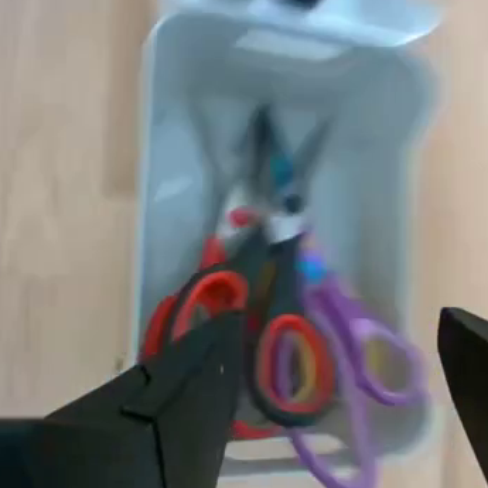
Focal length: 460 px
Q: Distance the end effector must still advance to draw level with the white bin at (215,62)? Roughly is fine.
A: about 14 cm
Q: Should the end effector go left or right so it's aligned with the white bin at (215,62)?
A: left
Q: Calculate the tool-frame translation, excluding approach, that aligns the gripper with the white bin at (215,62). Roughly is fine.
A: left: 5 cm / up: 6 cm
